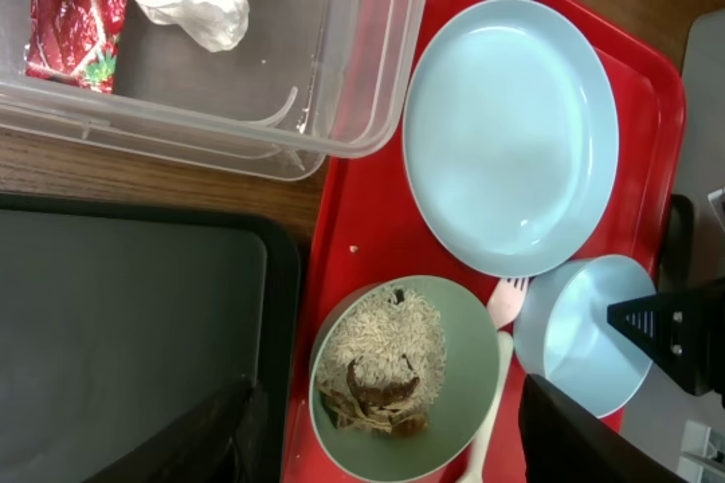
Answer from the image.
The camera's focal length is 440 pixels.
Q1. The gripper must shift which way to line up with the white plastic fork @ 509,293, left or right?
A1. Right.

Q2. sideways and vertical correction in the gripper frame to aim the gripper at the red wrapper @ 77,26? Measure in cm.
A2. Left: 13.6 centimeters and up: 7.5 centimeters.

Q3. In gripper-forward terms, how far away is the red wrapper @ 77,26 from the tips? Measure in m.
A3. 0.138 meters.

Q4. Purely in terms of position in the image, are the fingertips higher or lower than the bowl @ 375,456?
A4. Higher.

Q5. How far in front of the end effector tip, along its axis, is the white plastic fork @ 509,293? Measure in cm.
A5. 19.7 centimeters.

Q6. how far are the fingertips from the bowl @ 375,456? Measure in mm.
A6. 180 millimeters.

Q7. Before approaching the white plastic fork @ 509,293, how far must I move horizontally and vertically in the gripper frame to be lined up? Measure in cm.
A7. Right: 8.5 centimeters and down: 9.9 centimeters.

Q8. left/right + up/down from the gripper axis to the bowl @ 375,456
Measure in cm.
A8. Left: 0.9 centimeters and down: 14.9 centimeters.

